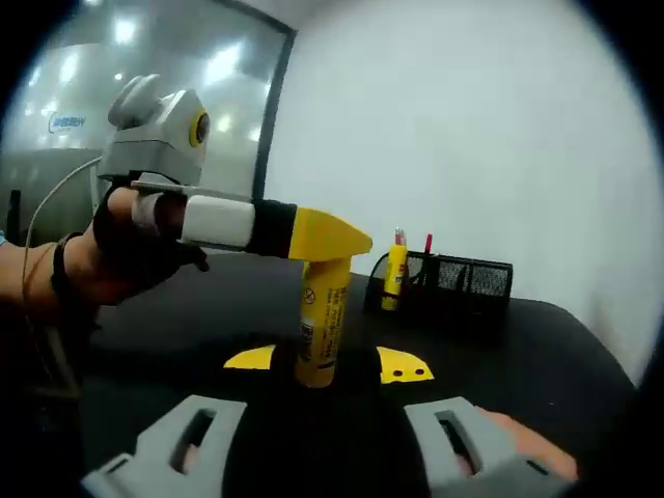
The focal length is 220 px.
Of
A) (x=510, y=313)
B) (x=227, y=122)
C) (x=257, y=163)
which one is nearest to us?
(x=510, y=313)

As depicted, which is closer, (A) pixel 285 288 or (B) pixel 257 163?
(A) pixel 285 288

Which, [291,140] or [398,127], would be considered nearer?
[398,127]

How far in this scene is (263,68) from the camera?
0.920 meters

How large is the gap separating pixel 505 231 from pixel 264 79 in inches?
52.84

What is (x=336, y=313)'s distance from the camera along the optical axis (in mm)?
139

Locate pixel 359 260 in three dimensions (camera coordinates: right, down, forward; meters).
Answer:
(0.096, 0.041, 0.707)

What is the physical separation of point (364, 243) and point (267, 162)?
3.494 feet

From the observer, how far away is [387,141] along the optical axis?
629 millimetres

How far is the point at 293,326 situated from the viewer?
0.274 meters

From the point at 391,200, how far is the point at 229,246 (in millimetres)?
601

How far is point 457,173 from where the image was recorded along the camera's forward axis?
50.2 cm

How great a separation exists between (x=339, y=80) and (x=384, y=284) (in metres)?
0.868

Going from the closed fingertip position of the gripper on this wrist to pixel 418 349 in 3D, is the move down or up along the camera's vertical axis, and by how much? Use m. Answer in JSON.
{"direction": "down", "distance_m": 0.061}

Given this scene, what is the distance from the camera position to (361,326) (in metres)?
0.289

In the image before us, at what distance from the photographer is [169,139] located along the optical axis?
88mm

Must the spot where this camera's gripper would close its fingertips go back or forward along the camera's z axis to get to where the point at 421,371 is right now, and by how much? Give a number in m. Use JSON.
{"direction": "back", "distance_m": 0.053}

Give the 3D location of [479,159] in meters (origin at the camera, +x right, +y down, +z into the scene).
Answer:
(0.402, -0.238, 0.454)

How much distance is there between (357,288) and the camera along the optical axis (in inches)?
19.61

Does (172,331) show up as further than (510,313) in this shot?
No

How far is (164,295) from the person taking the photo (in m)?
0.297

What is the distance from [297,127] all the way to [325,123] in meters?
0.177

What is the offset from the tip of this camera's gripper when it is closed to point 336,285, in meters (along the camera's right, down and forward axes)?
(-0.007, -0.032, 0.007)

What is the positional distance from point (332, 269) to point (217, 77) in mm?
1195

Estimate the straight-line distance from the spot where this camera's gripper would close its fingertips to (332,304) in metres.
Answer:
0.024

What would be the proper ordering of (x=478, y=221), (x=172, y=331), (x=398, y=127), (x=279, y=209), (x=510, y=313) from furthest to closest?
(x=398, y=127), (x=478, y=221), (x=510, y=313), (x=172, y=331), (x=279, y=209)

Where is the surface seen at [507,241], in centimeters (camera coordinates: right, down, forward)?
(44.6, -1.7, 41.9)
